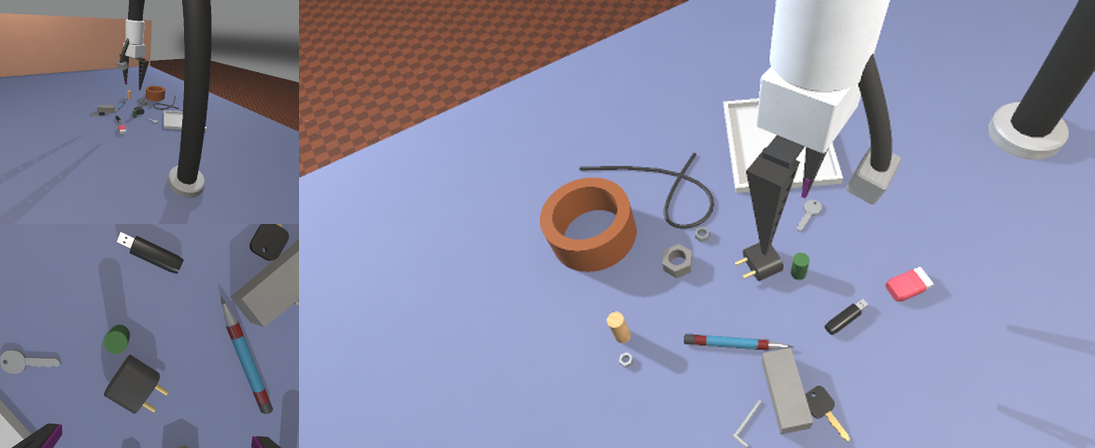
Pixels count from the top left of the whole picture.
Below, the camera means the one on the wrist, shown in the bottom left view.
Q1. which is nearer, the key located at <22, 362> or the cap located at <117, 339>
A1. the cap

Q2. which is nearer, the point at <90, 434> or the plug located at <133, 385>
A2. the plug located at <133, 385>

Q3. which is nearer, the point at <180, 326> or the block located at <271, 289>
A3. the block located at <271, 289>

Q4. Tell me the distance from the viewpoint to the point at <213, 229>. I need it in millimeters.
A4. 194 mm

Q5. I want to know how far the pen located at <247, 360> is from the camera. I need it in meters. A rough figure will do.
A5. 0.21 m

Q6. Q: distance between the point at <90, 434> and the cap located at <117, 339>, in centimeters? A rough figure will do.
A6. 11 cm

